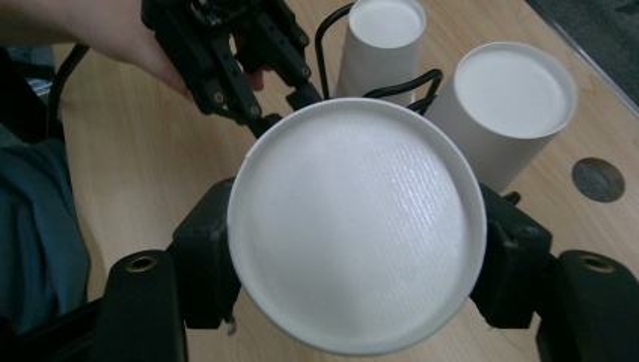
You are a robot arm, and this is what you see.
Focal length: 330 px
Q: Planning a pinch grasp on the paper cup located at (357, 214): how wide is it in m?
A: ~0.057 m
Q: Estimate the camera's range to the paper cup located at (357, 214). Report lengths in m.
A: ~0.075 m
